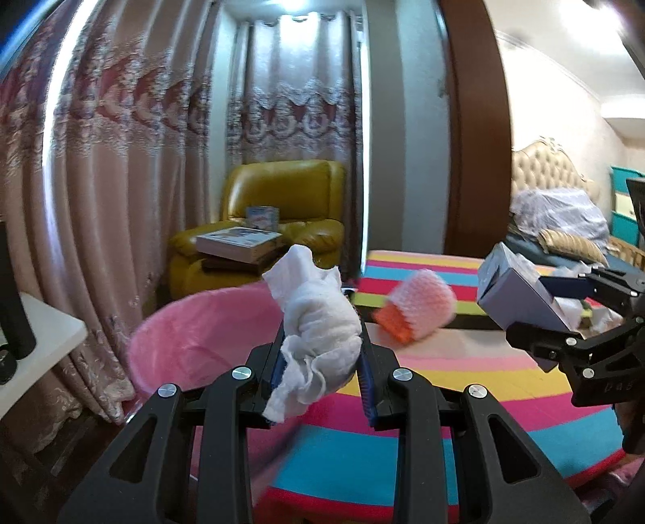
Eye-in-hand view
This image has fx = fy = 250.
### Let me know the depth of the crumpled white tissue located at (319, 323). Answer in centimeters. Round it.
approximately 9 cm

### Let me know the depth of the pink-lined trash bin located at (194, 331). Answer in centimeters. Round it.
approximately 33 cm

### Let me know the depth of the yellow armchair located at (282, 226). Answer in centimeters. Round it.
approximately 150 cm

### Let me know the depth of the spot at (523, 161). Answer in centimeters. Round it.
approximately 155 cm

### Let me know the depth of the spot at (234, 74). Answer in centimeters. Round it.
approximately 147 cm

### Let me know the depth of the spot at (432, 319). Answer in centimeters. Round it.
approximately 28 cm

